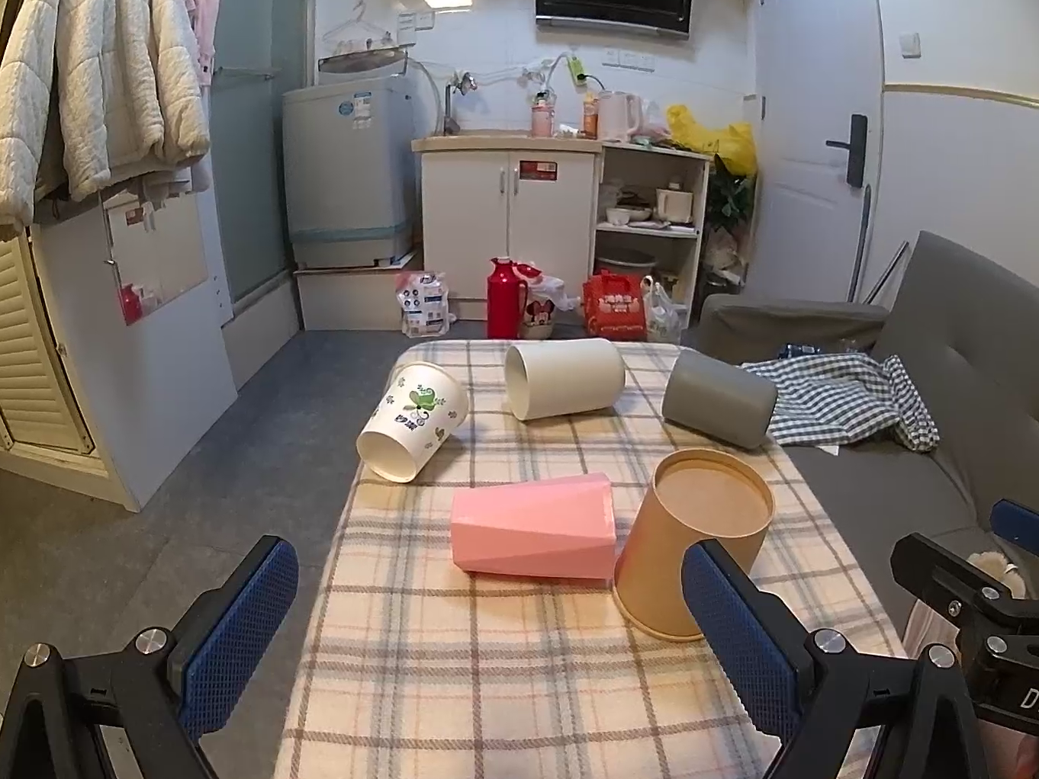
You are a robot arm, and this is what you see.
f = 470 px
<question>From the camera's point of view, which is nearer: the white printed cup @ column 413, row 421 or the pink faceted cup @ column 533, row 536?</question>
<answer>The pink faceted cup.</answer>
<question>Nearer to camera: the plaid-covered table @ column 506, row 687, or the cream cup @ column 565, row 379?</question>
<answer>The plaid-covered table.</answer>
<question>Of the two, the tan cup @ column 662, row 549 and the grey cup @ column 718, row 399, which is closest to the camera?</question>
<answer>The tan cup.</answer>
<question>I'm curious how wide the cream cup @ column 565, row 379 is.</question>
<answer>~7.0 cm.</answer>
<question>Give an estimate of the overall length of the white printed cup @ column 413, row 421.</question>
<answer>~10.3 cm.</answer>
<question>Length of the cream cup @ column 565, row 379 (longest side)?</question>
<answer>~11.8 cm.</answer>
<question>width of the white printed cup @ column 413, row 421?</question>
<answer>~6.2 cm.</answer>
